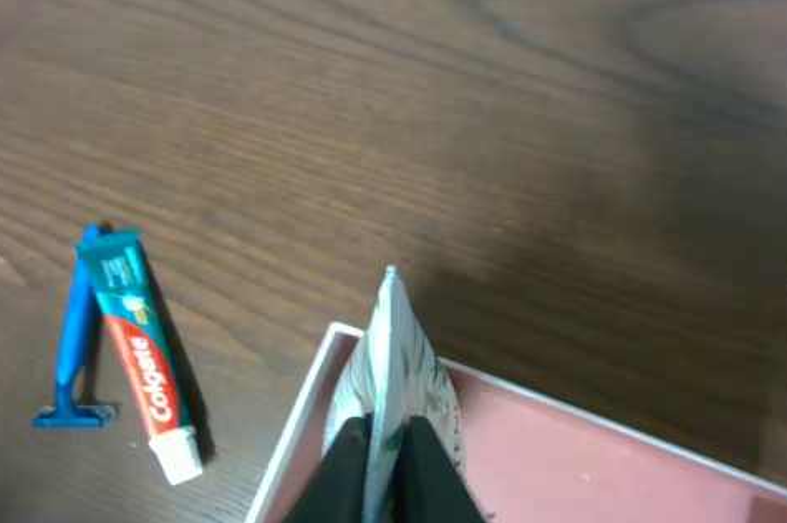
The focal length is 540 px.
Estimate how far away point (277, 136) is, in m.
0.32
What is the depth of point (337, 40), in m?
0.33
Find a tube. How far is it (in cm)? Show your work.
Pixel: (110, 255)
Edge pixels: (104, 235), (176, 483)
Span in the image = √((176 - 104)² + (483 - 235)²) = 258 px
Actual span ≈ 14.5 cm
Distance from the camera = focal length × actual span / span in the image = 540 × 14.5 / 258 = 30.3 cm
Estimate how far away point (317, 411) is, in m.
0.19
